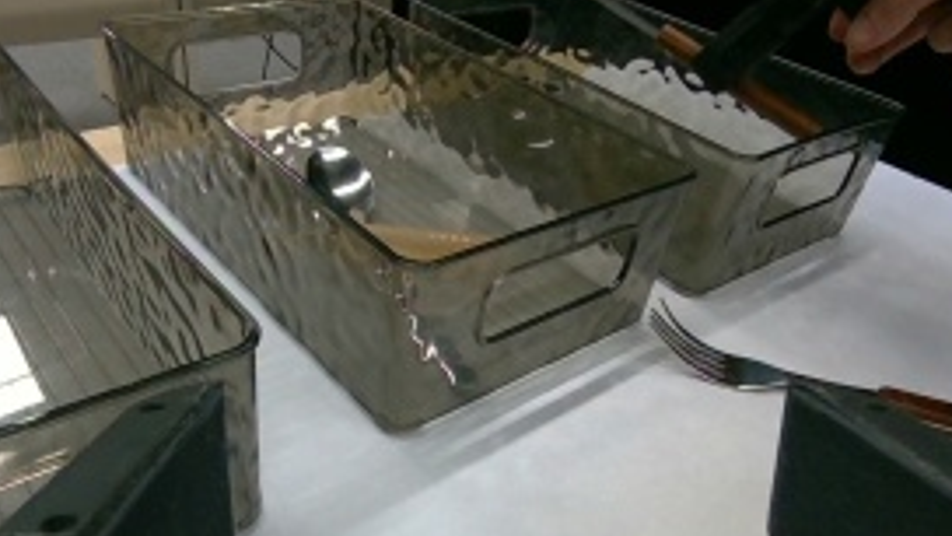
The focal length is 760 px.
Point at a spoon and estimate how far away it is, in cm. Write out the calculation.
Position in the image: (337, 173)
Opposite edges: (312, 152), (373, 205)
Size in pixels = sqrt((373 - 312)^2 + (205 - 152)^2) = 81 px
Actual size ≈ 4.2 cm
Depth = focal length * actual size / size in pixels = 760 * 4.2 / 81 = 39.4 cm
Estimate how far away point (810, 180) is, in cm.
38.1
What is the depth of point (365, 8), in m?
0.458
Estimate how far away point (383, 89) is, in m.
0.480
